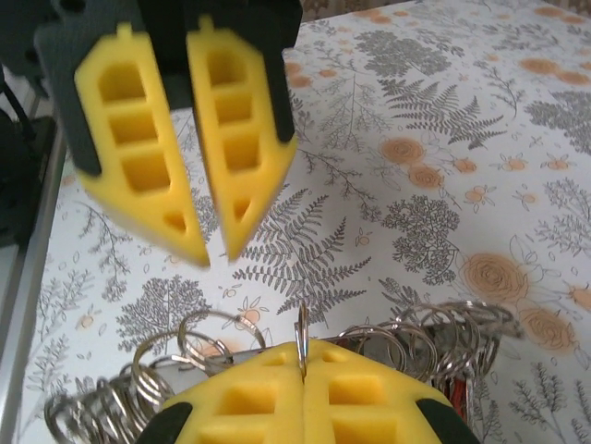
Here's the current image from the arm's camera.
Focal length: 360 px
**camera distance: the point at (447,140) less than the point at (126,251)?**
no

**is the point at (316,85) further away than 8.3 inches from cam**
yes

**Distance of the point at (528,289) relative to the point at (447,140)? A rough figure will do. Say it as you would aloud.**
seven inches

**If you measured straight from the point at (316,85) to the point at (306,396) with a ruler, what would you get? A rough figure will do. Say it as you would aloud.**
seventeen inches

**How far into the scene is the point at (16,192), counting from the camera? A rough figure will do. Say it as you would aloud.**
thirteen inches

